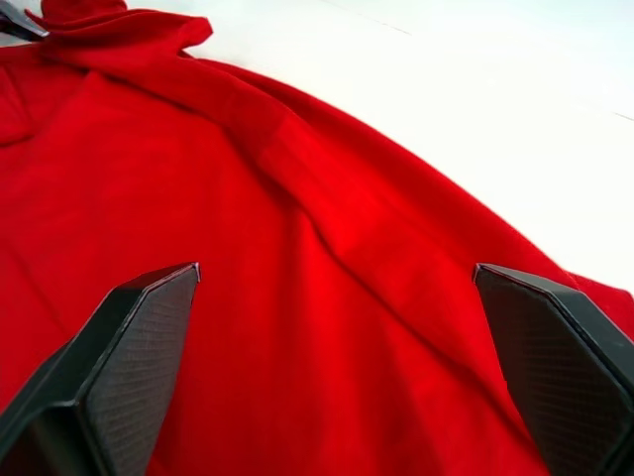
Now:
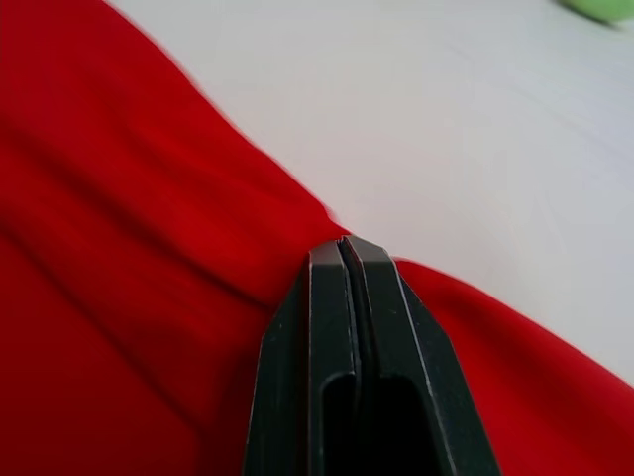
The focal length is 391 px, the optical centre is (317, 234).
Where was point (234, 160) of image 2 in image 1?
[227, 93]
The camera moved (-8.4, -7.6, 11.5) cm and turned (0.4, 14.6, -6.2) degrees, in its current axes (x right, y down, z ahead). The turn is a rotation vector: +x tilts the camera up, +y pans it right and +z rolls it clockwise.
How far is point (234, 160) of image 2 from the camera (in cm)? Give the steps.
Match in image 1: (227, 93)
Lens distortion: small
Without the rotation = (227, 93) rotated by (-0.4, -14.6, 6.2) degrees = (132, 68)
Shift in x = 132 − 234 = -102 px
Pixels from centre = 132 − 317 = -185 px
Depth = (focal length × move right − pixels from centre × move ahead) ÷ shift = (391 × (-8.4) − (-185) × 11.5) ÷ (-102) = (-3284.4 − (-2127.5)) ÷ (-102) = -1156.9 ÷ (-102) = 11.3 cm
